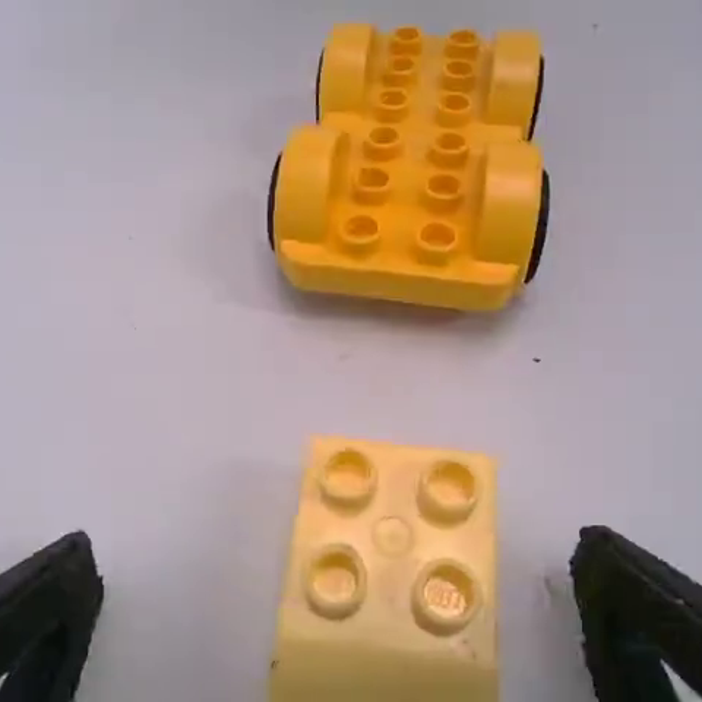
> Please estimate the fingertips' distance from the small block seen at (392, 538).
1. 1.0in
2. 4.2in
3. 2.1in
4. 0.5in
4
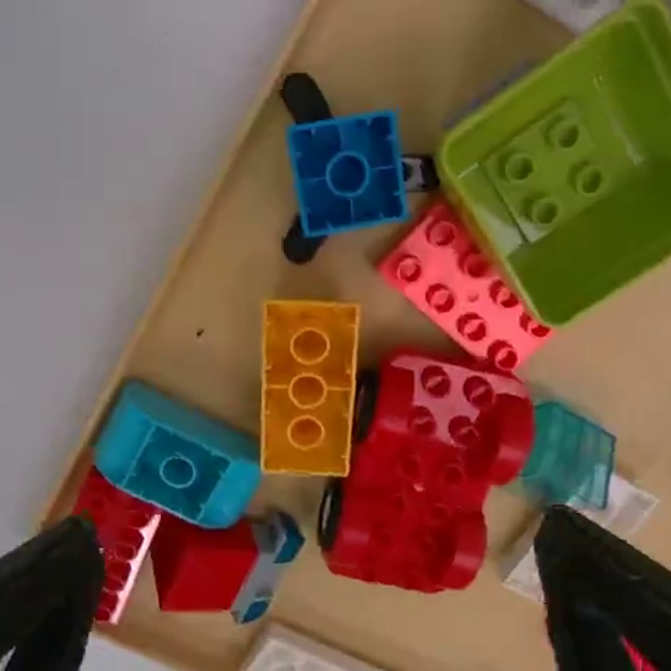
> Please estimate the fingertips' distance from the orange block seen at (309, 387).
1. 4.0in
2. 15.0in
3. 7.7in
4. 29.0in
1
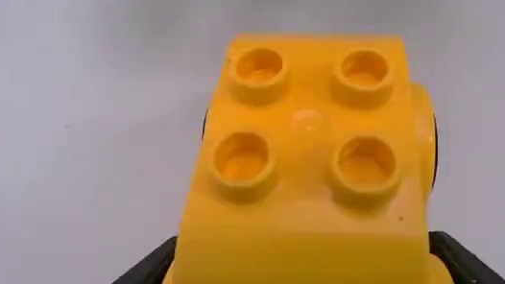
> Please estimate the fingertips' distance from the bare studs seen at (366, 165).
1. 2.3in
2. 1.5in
2
